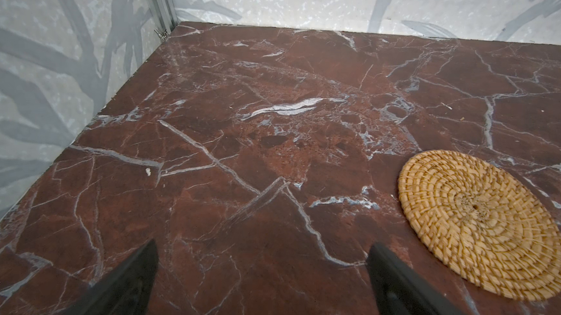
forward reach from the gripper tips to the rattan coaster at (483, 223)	5.3 cm.
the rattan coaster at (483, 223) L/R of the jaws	Right.
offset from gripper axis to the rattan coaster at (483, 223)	Right by 16.7 cm, down by 4.3 cm.
